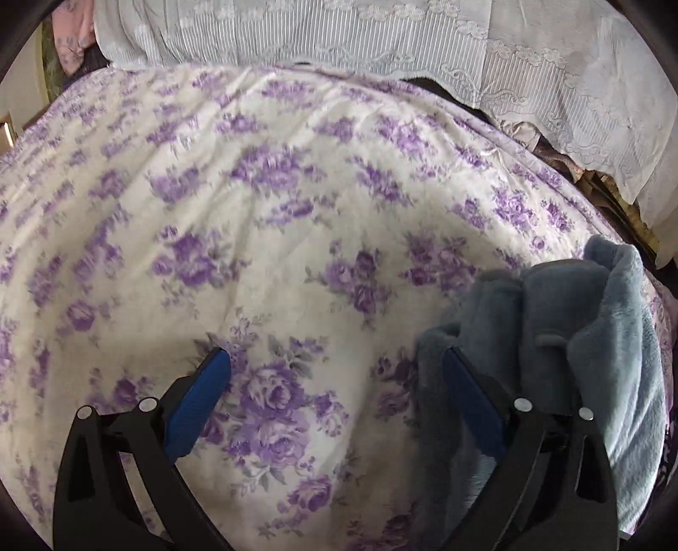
depth at pixel column 414, row 362: 14.8 cm
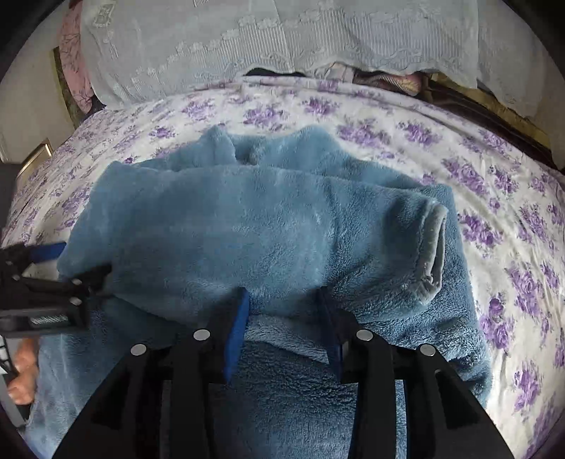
depth at pixel column 331, row 326: 8.6 cm
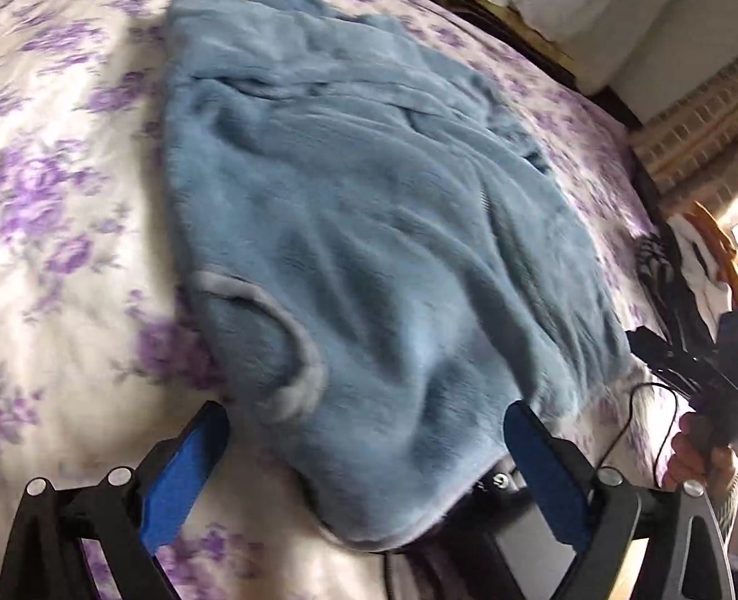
depth at pixel column 153, row 260: 11.5 cm
